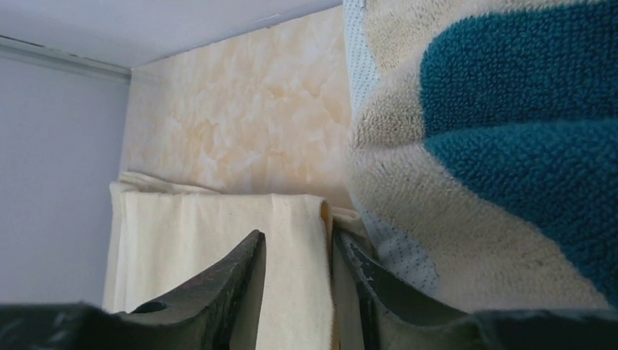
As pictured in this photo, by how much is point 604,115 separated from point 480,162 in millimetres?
28

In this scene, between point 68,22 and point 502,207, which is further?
point 68,22

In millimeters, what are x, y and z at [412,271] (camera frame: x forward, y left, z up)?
(106, -31, -29)

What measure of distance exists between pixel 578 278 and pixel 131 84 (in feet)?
2.362

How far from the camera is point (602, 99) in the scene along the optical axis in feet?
0.249

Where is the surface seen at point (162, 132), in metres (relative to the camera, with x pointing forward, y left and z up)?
(0.429, 0.174, 0.050)

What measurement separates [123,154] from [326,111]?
594mm

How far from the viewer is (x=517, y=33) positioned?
0.280 feet

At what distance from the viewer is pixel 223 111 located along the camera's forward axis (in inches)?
10.93

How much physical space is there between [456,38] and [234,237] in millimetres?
169

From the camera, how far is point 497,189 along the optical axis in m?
0.075

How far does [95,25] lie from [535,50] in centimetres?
42.7

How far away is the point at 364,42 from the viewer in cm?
13.8

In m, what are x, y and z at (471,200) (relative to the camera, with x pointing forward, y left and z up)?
(0.082, -0.037, -0.006)

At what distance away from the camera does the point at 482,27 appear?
0.091 m

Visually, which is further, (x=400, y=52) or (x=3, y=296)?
(x=3, y=296)

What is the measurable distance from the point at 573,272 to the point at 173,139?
0.375 meters

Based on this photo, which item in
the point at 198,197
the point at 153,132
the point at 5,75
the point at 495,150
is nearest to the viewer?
the point at 495,150

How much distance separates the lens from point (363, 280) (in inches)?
3.60

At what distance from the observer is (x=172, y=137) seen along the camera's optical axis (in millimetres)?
390

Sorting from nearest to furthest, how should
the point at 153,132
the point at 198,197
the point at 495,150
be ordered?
the point at 495,150
the point at 198,197
the point at 153,132

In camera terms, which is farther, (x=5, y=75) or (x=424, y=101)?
(x=5, y=75)

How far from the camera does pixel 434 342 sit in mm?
44
